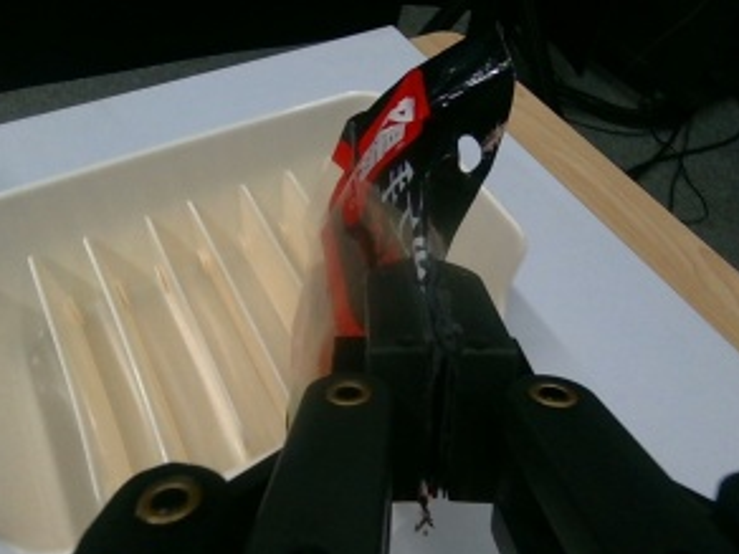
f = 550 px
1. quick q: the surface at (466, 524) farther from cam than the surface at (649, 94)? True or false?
False.
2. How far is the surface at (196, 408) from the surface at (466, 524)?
0.5 feet.
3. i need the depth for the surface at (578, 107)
5.0 feet.
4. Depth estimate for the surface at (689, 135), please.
4.9 feet.
